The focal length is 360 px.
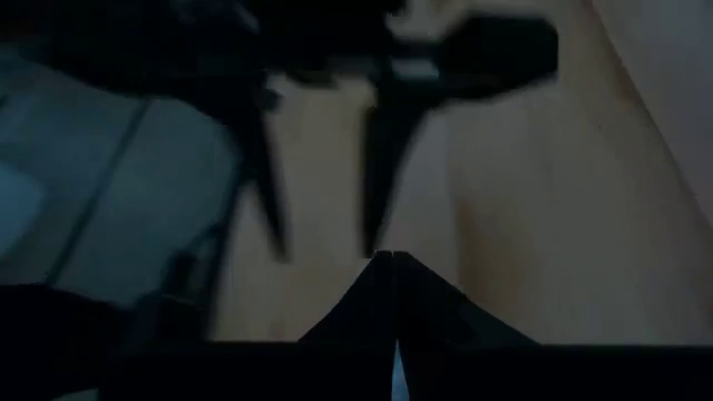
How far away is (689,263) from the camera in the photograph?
0.19m

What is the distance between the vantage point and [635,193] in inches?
8.72

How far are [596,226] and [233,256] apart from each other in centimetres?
27.2

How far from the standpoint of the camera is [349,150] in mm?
328

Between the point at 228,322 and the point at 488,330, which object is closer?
the point at 488,330

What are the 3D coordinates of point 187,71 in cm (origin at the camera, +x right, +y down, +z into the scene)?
(-6.2, -4.8, 13.2)

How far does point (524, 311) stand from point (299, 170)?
0.720 ft

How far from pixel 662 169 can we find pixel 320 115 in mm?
279

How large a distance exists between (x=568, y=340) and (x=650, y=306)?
0.04m

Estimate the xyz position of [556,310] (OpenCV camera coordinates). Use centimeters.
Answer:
(11.3, 6.1, 20.5)

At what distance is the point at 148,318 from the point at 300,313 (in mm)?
100

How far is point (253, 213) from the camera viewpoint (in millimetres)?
332

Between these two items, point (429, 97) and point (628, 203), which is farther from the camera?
point (628, 203)

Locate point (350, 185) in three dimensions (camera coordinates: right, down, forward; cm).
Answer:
(-0.6, -1.4, 30.7)

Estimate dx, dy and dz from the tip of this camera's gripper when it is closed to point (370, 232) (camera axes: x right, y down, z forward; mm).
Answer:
(-5, -5, 56)

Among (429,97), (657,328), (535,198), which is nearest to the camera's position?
(429,97)

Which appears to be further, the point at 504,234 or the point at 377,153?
the point at 504,234

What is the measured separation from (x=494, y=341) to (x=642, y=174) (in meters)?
0.23

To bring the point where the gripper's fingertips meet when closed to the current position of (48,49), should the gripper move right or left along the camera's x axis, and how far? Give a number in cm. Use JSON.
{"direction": "left", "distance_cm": 11.1}

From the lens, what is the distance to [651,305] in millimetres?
190

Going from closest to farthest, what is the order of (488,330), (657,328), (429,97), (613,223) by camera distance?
(488,330) → (429,97) → (657,328) → (613,223)

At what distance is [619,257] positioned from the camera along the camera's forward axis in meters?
0.21

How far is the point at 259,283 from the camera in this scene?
290 mm

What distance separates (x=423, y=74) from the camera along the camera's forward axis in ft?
0.49

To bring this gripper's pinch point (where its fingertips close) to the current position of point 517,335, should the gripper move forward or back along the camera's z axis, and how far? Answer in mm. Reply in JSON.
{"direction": "back", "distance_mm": 51}

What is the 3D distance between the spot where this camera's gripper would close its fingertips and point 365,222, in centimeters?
5.5

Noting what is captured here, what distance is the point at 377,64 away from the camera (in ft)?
0.50
